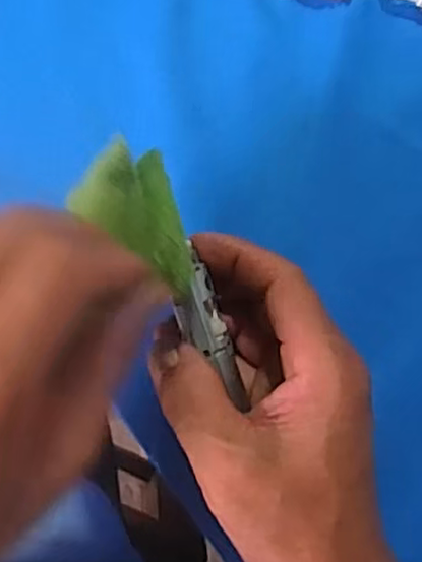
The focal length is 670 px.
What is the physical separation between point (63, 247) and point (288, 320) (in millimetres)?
105

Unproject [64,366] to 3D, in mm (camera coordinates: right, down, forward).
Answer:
(-45, 25, 212)

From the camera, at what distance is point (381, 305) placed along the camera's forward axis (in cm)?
33.8

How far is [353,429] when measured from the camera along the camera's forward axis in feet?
0.845

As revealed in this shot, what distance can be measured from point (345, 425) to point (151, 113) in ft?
0.586

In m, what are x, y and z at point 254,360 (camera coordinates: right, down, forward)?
(0.020, 0.035, 0.311)

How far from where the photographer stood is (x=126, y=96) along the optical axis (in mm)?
334

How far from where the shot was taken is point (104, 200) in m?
0.262

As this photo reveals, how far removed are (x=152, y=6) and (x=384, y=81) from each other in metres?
0.127

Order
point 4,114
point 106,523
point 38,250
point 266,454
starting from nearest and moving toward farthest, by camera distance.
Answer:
1. point 38,250
2. point 266,454
3. point 4,114
4. point 106,523

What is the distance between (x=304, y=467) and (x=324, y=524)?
0.021 m

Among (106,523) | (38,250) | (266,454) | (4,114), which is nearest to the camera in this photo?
(38,250)

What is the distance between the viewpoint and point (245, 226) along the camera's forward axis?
333 millimetres

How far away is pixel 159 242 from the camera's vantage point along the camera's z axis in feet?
0.790

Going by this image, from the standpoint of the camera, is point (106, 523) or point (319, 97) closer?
point (319, 97)

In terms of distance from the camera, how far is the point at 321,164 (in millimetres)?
334

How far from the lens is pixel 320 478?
250 millimetres

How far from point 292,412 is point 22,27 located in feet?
0.745

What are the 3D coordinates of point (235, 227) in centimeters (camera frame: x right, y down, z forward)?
(1.2, -2.7, 33.3)

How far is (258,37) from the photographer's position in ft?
1.097

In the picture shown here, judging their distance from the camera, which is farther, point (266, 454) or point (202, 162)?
point (202, 162)

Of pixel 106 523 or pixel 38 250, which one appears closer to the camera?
pixel 38 250

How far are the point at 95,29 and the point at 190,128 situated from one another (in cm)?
7.0
